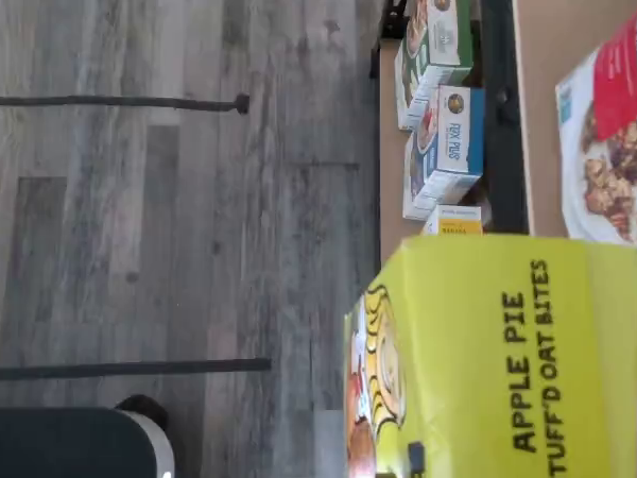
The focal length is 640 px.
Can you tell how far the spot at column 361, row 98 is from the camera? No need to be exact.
The depth is 118 centimeters.

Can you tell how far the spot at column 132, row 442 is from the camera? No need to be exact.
The depth is 67 centimeters.

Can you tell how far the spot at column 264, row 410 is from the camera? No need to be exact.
The depth is 101 centimeters.

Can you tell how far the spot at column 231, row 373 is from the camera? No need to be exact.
The depth is 102 centimeters.

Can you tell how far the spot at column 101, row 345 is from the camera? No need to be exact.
The depth is 103 centimeters.

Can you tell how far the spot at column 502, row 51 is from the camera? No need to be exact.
The depth is 40 centimeters.

